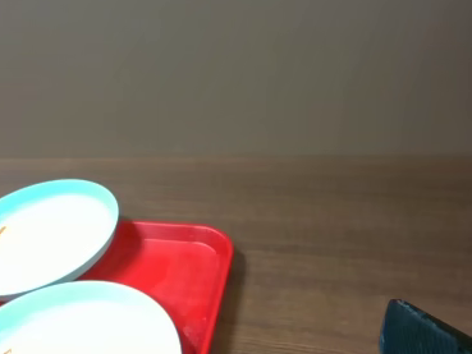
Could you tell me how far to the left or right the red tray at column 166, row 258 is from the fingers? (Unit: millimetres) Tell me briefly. 17 millimetres to the left, approximately.
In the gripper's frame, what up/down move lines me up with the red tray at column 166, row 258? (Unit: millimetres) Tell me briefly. Shift 183 millimetres down.
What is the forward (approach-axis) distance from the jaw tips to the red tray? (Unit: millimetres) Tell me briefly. Looks like 264 millimetres.
